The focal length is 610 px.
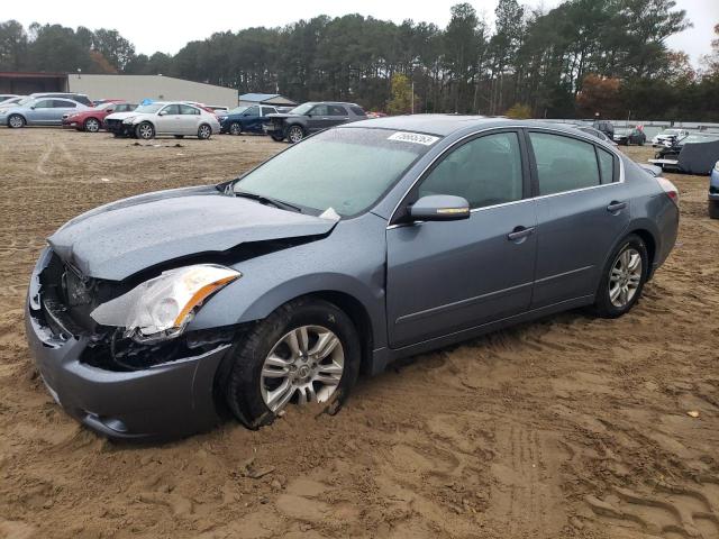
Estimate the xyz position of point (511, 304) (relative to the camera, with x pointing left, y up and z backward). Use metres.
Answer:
(-0.98, -0.23, -3.95)

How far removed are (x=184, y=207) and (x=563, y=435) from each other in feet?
7.94

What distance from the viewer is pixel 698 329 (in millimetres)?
4762

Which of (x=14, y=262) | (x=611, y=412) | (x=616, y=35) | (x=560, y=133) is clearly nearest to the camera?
(x=611, y=412)

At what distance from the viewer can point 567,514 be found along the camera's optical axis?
8.41 ft

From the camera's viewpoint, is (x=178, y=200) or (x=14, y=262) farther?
(x=14, y=262)

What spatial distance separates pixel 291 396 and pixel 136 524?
92 centimetres

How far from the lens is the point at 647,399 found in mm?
3605

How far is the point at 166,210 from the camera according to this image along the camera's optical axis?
3.47 meters

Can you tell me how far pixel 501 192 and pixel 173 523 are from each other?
267cm

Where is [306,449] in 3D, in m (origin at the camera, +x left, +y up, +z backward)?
(0.25, -0.85, -2.89)

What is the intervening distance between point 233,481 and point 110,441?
2.15 feet

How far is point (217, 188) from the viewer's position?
14.1 ft

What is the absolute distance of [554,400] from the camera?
3.55 metres

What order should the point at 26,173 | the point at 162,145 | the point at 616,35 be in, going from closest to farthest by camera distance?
the point at 26,173, the point at 162,145, the point at 616,35

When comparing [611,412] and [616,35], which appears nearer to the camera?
[611,412]

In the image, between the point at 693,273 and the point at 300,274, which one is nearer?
the point at 300,274

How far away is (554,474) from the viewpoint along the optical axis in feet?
9.33

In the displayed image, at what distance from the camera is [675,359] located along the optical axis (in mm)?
4184

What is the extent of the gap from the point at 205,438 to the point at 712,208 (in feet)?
33.7

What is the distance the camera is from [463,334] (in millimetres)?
3748

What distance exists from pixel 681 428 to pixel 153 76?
7354 cm

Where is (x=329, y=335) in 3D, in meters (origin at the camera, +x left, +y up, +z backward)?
(0.15, -0.33, -3.08)
